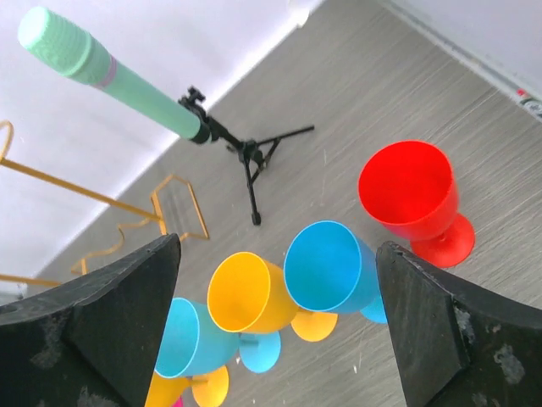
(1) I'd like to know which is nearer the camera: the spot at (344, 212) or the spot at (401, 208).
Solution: spot at (401, 208)
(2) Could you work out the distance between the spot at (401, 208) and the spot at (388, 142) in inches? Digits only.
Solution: 7.5
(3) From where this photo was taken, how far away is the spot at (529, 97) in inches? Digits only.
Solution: 17.3
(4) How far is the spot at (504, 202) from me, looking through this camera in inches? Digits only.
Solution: 16.4
